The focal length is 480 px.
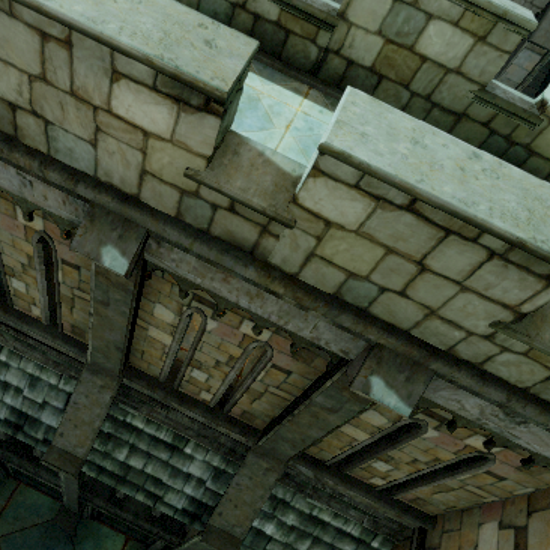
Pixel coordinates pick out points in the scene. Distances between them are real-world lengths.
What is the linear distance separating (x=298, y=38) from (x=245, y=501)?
284 inches

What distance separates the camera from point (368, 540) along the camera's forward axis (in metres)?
8.90

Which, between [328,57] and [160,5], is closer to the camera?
[160,5]

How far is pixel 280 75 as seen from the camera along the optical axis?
6839 millimetres

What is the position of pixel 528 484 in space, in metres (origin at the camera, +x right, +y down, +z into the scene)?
(3.29, 2.81, 6.62)

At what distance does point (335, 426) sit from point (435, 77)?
4.62 metres

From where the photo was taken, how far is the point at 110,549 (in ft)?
48.9

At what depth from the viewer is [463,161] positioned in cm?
392

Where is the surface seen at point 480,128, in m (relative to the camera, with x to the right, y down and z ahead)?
(2.57, -1.83, 6.89)

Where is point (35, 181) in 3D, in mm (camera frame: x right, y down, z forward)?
(-2550, -984, 4911)

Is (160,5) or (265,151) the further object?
(265,151)

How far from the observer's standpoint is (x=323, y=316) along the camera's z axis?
492 cm

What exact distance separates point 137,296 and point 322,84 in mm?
3788

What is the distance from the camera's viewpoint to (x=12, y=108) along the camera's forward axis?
4.32m

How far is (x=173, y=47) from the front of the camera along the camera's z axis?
12.0 feet

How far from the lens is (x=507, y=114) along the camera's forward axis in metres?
6.70

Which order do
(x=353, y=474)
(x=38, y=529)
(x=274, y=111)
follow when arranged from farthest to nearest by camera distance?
1. (x=38, y=529)
2. (x=353, y=474)
3. (x=274, y=111)

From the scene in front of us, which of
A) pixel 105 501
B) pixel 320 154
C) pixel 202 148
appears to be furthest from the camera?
pixel 105 501

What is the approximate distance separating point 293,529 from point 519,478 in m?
4.27

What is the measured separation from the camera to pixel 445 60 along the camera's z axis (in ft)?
21.1

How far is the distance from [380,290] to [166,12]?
2.88 meters

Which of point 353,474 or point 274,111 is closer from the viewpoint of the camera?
point 274,111

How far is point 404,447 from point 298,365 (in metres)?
2.07
